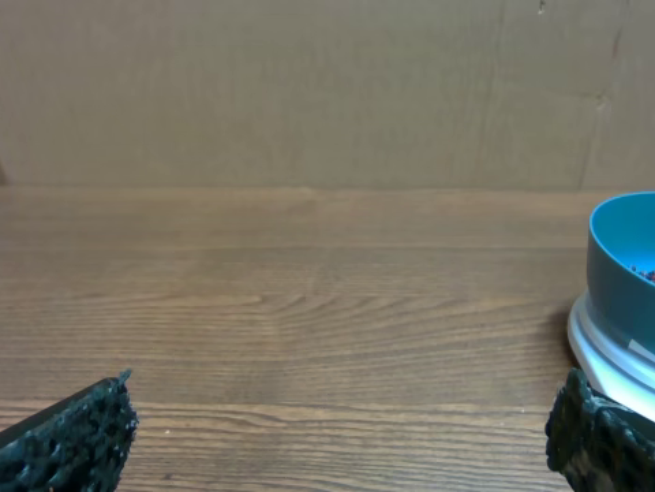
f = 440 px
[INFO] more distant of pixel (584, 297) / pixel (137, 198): pixel (137, 198)
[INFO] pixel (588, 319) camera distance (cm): 30.5
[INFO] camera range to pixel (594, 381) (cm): 28.7
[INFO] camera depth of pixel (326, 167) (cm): 61.3
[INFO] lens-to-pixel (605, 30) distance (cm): 50.4
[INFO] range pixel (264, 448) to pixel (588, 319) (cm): 23.8
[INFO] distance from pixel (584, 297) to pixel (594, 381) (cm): 7.1
